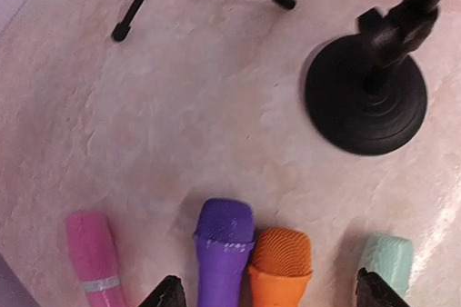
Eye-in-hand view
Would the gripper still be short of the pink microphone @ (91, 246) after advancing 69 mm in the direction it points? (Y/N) Y
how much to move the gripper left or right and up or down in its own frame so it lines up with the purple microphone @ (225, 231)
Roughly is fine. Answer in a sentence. You'd move 31 mm to the left and 76 mm down.
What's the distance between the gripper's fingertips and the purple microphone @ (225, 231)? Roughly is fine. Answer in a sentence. It measures 135 mm.
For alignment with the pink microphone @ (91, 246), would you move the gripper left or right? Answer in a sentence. It's left for the pink microphone @ (91, 246).
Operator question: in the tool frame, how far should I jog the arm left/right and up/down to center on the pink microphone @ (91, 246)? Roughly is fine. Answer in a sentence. The alignment correction needed for the pink microphone @ (91, 246) in the gripper's frame is 152 mm to the left and 106 mm down.
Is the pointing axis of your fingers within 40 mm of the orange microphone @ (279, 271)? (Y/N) N
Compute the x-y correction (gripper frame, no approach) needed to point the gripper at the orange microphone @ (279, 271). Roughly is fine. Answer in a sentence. In the end effector's frame, pointing the fingers straight at the orange microphone @ (279, 271) calls for a shift of 8 mm to the right and 95 mm down.
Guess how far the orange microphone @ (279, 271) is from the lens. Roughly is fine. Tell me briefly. Close to 213 mm.
